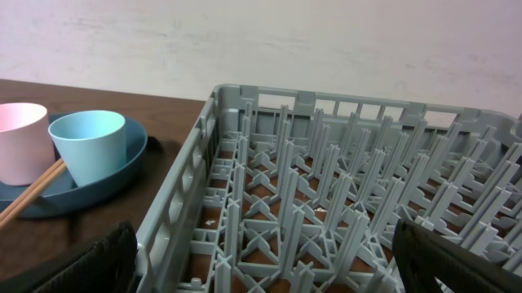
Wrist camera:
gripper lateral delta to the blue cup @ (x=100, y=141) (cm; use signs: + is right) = -16.9
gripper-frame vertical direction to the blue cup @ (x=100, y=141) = down
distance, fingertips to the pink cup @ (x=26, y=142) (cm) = 32.4
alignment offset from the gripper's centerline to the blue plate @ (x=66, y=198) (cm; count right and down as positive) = (-19.6, 8.8)
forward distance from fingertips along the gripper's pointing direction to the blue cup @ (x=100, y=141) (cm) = 18.4
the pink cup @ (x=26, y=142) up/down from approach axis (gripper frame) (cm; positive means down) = 4.6
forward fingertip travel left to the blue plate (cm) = 14.6
